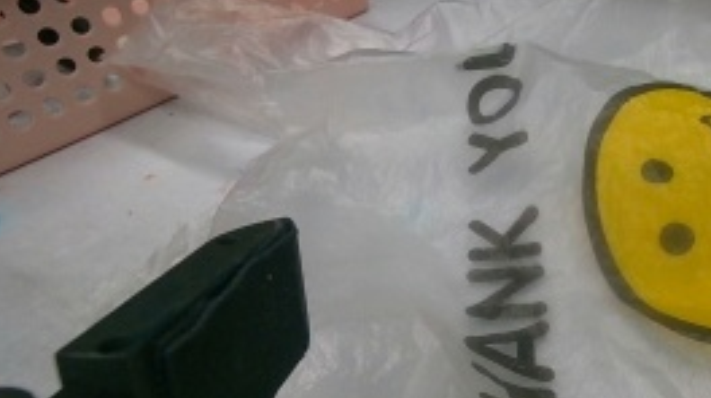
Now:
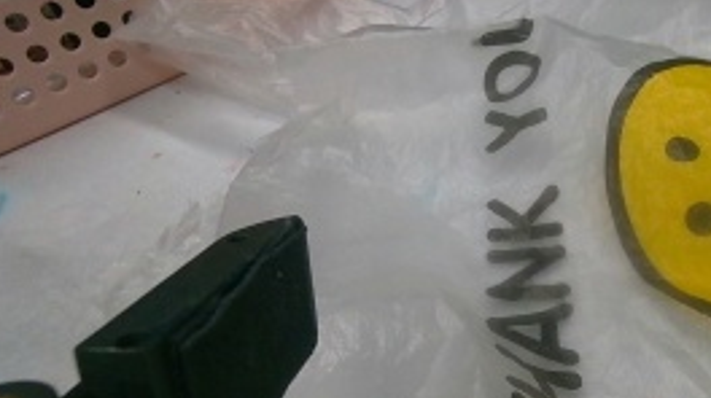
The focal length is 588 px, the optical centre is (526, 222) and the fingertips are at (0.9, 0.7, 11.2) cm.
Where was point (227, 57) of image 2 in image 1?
[218, 81]
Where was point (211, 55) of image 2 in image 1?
[203, 78]
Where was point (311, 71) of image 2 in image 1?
[299, 94]
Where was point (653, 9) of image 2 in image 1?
[633, 33]
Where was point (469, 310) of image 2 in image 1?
[447, 329]
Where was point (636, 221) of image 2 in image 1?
[612, 241]
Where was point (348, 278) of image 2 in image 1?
[328, 299]
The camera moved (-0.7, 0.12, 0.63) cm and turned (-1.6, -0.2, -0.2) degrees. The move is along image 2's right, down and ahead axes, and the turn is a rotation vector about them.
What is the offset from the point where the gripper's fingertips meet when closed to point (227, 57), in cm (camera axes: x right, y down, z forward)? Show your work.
Match in image 1: (218, 81)
Lens distortion: small
Without the rotation = (218, 81) rotated by (1.6, 0.2, 0.2) degrees = (219, 63)
Parallax in x = 219 - 227 = -8 px, too small to triangulate
Depth ~ 29.7 cm
Right of the camera ~ -15.3 cm
Down from the camera ~ -8.4 cm
Offset = (right, down, depth) - fingertips = (-15.3, -8.4, 29.7) - (0.9, 0.7, 11.2) = (-16.2, -9.1, 18.5) cm
Between the fingers? no
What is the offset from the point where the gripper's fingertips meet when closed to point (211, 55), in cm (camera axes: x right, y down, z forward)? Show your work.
Match in image 1: (203, 78)
Lens distortion: small
Without the rotation = (203, 78) rotated by (1.6, 0.2, 0.2) degrees = (204, 60)
Parallax in x = 204 - 211 = -7 px, too small to triangulate
Depth ~ 29.7 cm
Right of the camera ~ -16.1 cm
Down from the camera ~ -8.6 cm
Offset = (right, down, depth) - fingertips = (-16.1, -8.6, 29.7) - (0.9, 0.7, 11.2) = (-17.0, -9.3, 18.5) cm
Between the fingers? no
